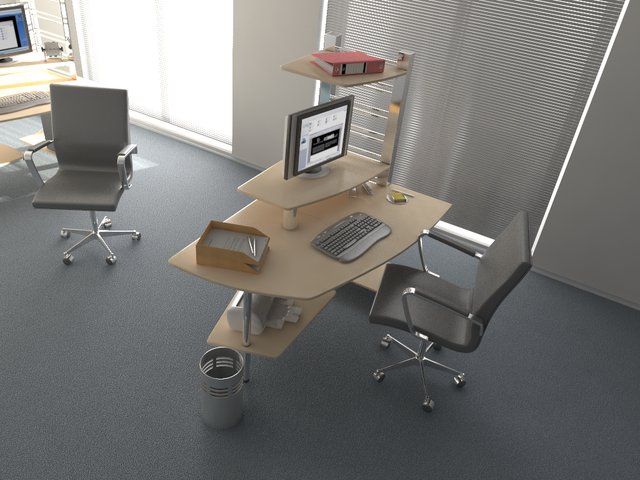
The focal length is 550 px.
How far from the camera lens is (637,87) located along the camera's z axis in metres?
3.32

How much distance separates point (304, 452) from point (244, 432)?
31 centimetres

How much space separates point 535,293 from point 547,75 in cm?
149

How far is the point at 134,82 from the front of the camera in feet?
18.2

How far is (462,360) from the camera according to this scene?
3.33 metres

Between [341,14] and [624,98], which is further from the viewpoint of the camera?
[341,14]

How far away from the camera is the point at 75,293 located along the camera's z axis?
350 centimetres

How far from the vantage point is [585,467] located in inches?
110

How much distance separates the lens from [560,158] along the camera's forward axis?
3799 millimetres

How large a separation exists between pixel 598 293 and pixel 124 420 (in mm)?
3270

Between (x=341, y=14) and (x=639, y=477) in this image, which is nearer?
(x=639, y=477)

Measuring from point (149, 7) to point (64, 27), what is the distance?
0.93 m

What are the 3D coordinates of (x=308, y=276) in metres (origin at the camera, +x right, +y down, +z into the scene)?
(-0.06, 0.18, 2.68)

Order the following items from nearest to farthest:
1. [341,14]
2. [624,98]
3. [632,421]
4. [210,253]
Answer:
[210,253]
[632,421]
[624,98]
[341,14]

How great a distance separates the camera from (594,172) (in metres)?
3.66

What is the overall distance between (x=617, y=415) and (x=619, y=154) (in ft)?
5.28

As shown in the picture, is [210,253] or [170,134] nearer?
[210,253]

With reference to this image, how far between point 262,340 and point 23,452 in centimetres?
122

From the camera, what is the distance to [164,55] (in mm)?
5172

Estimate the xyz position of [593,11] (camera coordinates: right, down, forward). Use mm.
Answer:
(1639, -1369, 3322)

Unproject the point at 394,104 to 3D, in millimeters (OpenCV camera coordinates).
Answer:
(435, -788, 3229)

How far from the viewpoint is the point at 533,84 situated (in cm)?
368

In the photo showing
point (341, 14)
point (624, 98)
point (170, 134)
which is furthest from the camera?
point (170, 134)
